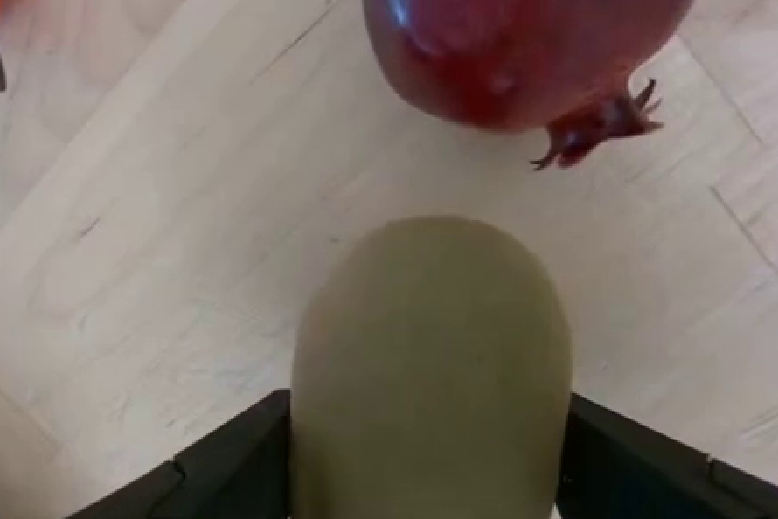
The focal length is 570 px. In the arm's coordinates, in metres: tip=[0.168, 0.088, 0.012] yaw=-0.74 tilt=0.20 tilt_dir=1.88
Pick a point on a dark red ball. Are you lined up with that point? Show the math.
Dark red ball: at (525, 58)
Going straight down, the gripper lands at: (414, 410)
Offset right in the image ≈ 0.014 m
Offset up in the image ≈ 0.059 m
Image right, in the arm's axes = (cos(yaw), sin(yaw)) = (cos(-0.74), sin(-0.74)) = (0.738, -0.674)
Image up, in the arm's axes = (-sin(yaw), cos(yaw)) = (0.674, 0.738)
Move = offset right * image right + offset up * image up = 0.014 * (0.738, -0.674) + 0.059 * (0.674, 0.738) = (0.050, 0.034) m
Goal = tip + move = (0.168, 0.088) + (0.050, 0.034) = (0.218, 0.122) m
Length of the move = sqrt(0.050^2 + 0.034^2) = 0.060 m
Lined up (within 0.02 m)? 0.060 >= 0.02, so no
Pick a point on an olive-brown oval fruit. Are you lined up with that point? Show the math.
Olive-brown oval fruit: at (429, 408)
Going straight down, the gripper lands at: (414, 410)
Offset right in the image ≈ 0.003 m
Offset up in the image ≈ 0.012 m
Image right, in the arm's axes = (cos(yaw), sin(yaw)) = (cos(-0.74), sin(-0.74)) = (0.738, -0.674)
Image up, in the arm's axes = (-sin(yaw), cos(yaw)) = (0.674, 0.738)
Move = offset right * image right + offset up * image up = 0.003 * (0.738, -0.674) + 0.012 * (0.674, 0.738) = (0.010, 0.007) m
Goal = tip + move = (0.168, 0.088) + (0.010, 0.007) = (0.178, 0.095) m
Length of the move = sqrt(0.010^2 + 0.007^2) = 0.012 m
Lined up (within 0.02 m)? 0.012 < 0.02, so yes
